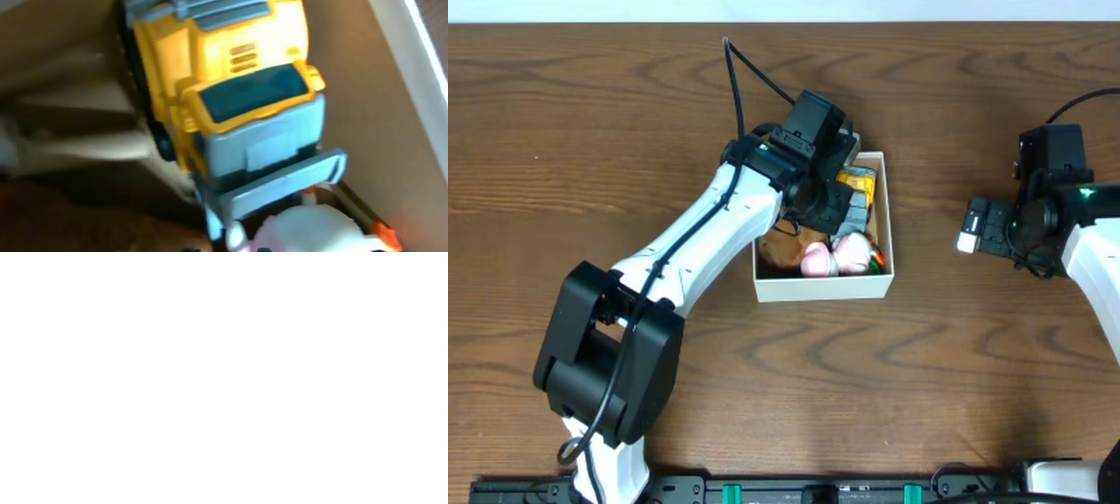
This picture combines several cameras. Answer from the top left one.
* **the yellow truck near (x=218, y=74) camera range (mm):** 102
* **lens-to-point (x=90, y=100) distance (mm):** 164
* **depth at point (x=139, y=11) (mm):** 101
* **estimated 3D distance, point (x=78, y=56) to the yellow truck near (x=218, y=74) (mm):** 89
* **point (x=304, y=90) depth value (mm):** 106
